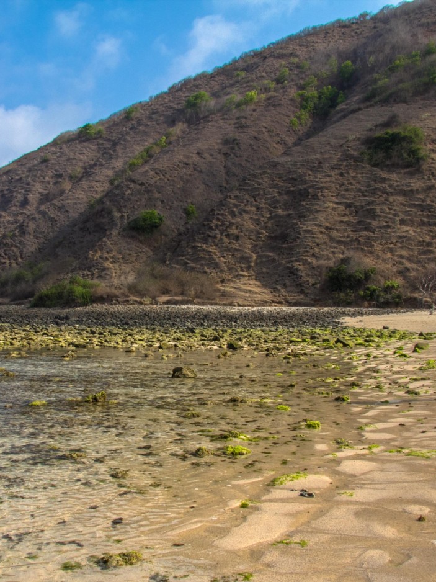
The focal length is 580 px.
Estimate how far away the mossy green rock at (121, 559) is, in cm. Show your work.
Edge pixels: (95, 562), (142, 557)
Real span ~ 31.3 cm
Apparent span = sqrt((142 - 95)**2 + (562 - 557)**2) = 47 px
Depth = focal length * real span / apparent span = 580 * 31.3 / 47 = 386.3 cm
